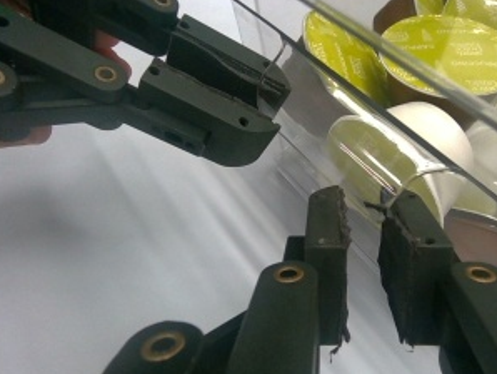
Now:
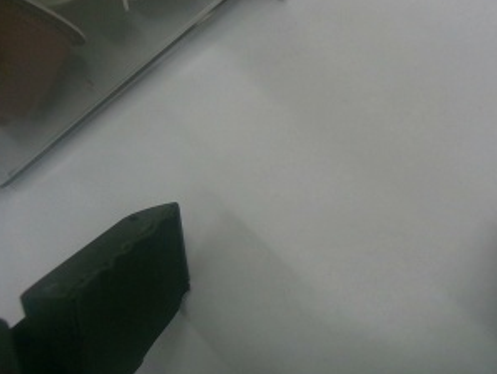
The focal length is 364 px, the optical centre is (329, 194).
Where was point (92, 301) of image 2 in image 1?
on the gripper
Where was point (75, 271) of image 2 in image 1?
on the gripper
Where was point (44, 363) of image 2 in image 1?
on the gripper
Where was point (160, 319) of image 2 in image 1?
on the gripper
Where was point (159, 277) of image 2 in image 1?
on the gripper
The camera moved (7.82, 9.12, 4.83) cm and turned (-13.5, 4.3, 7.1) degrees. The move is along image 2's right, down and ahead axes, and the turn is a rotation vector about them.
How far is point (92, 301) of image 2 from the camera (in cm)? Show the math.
In image 1: it moves with the camera, so can't triangulate
Depth ~ 5.6 cm
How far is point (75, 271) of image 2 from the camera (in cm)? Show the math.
In image 1: it moves with the camera, so can't triangulate
Depth ~ 5.8 cm
